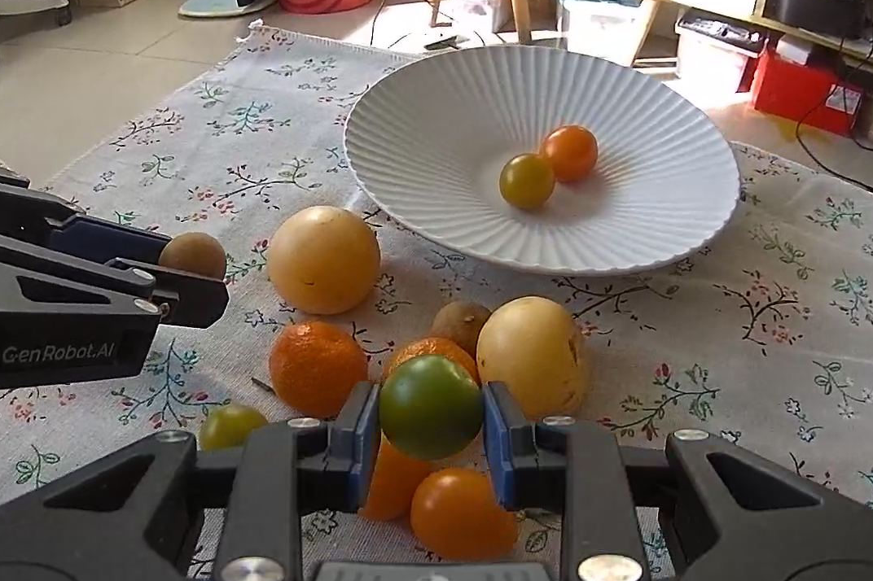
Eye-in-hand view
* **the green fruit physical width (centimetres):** 2.4
